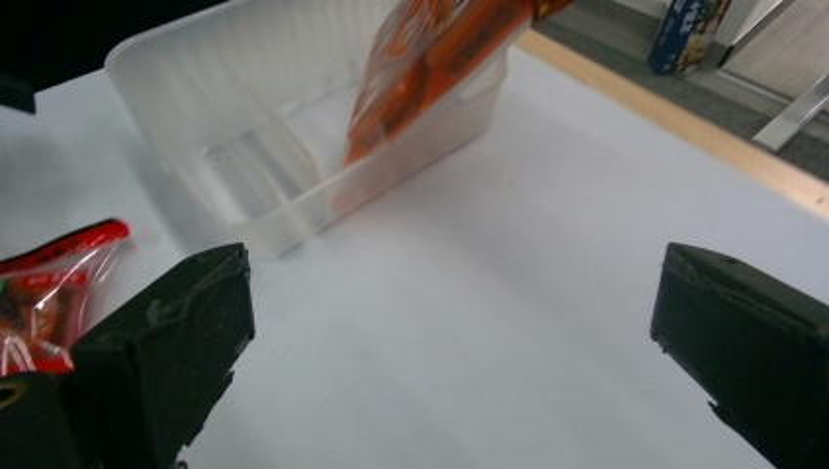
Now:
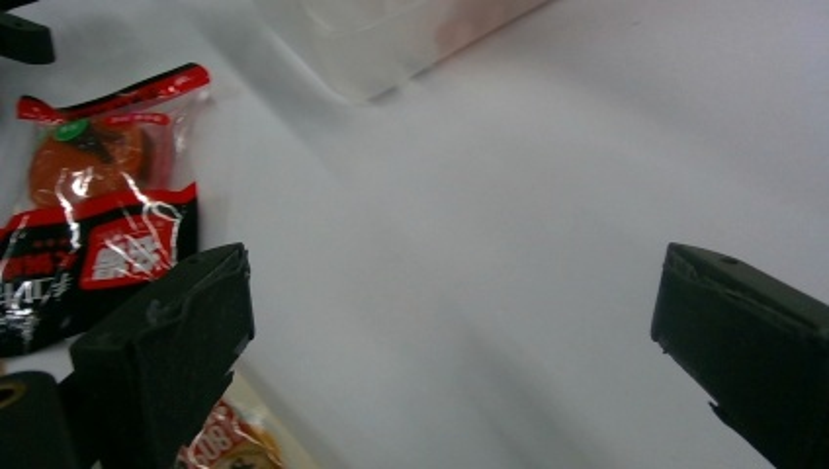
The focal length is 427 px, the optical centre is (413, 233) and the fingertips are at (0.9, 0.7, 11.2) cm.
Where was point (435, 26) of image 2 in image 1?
[331, 199]
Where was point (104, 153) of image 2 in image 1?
[19, 317]
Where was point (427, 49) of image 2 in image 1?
[326, 214]
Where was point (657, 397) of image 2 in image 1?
out of view
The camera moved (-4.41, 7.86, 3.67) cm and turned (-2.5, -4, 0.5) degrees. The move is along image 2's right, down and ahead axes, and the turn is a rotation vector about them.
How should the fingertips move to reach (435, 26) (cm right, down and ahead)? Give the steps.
In image 1: (331, 199)
Lens distortion: small
Corrected for the turn = (331, 199) rotated by (2.5, 4, -0.5) degrees = (361, 181)
Disparity in y = 181 - 26 = 155 px
Pixels from centre = 181 - 233 = -52 px
Depth = (focal length * move down - pixels from centre * move ahead) / disparity = (427 * 7.86 - (-52) * 3.67) / 155 = (3356.22 - (-190.84)) / 155 = 3547.06 / 155 = 22.9 cm
Right of the camera = (x - centre x) * depth / focal length = (435 - 413) * 22.9 / 427 = 1.2 cm
Down from the camera = (y - centre y) * depth / focal length = (26 - 233) * 22.9 / 427 = -11.1 cm
Offset = (right, down, depth) - fingertips = (1.2, -11.1, 22.9) - (0.9, 0.7, 11.2) = (0.3, -11.8, 11.7) cm
If I closed now, would that point be between the fingertips? no
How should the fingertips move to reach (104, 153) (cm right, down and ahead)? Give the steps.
In image 1: (19, 317)
Lens distortion: small
Corrected for the turn = (19, 317) rotated by (2.5, 4, -0.5) degrees = (74, 297)
Disparity in y = 297 - 153 = 144 px
Pixels from centre = 297 - 233 = 64 px
Depth = (focal length * move down - pixels from centre * move ahead) / disparity = (427 * 7.86 - 64 * 3.67) / 144 = (3356.22 - 234.88) / 144 = 3121.34 / 144 = 21.7 cm
Right of the camera ~ -15.9 cm
Down from the camera ~ -4.2 cm
Offset = (right, down, depth) - fingertips = (-15.9, -4.2, 21.7) - (0.9, 0.7, 11.2) = (-16.8, -4.9, 10.5) cm
If I closed now, would that point be between the fingertips? no
